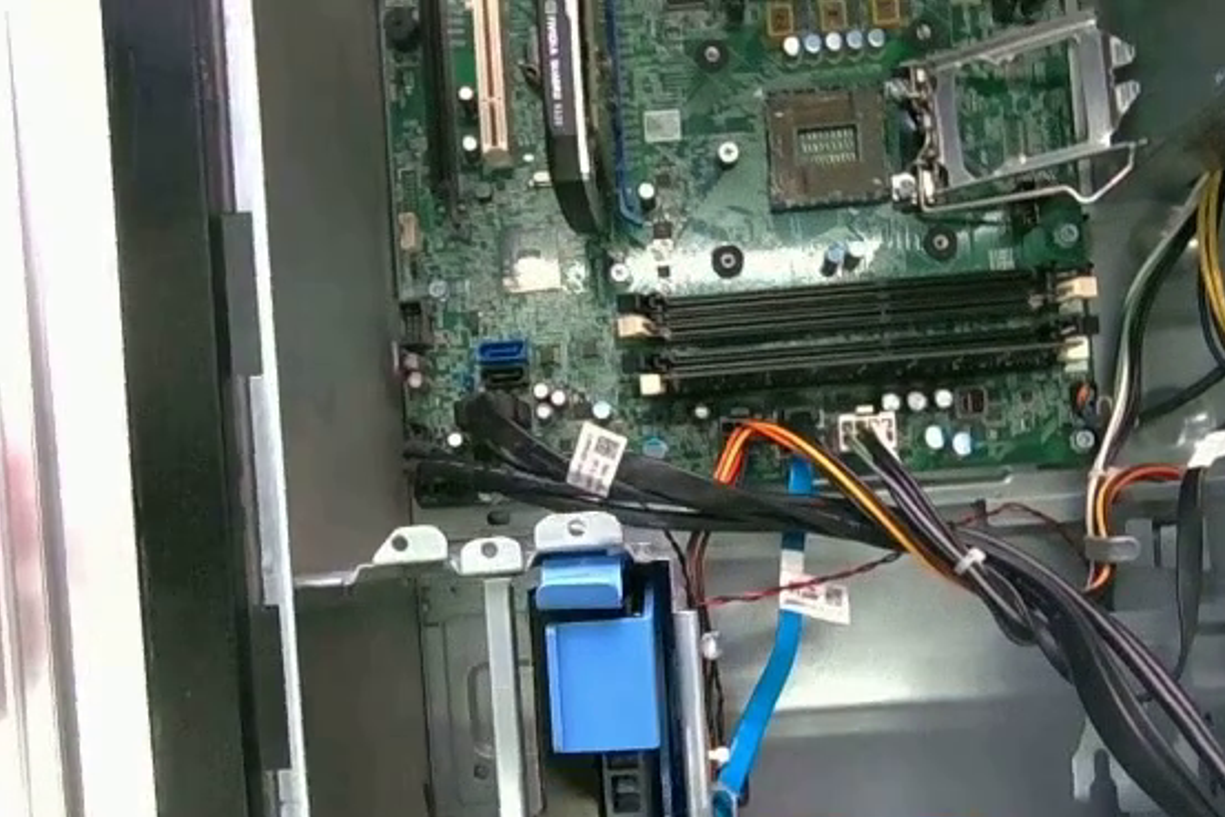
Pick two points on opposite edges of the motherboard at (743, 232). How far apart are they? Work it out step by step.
Physical size ≈ 24.3 cm
Edge pixels: (395, 232), (1086, 232)
Apparent size = 1086 - 395 = 691 px
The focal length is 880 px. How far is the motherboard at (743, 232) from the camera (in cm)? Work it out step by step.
Depth = focal length · physical size / apparent size = 880 · 24.3 / 691 = 30.9 cm
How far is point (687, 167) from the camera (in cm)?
31.3
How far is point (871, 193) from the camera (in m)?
0.307
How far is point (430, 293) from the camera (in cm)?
31.6
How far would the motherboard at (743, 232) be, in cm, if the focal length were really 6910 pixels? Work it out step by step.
Depth = focal length · physical size / apparent size = 6910 · 24.3 / 691 = 243.0 cm
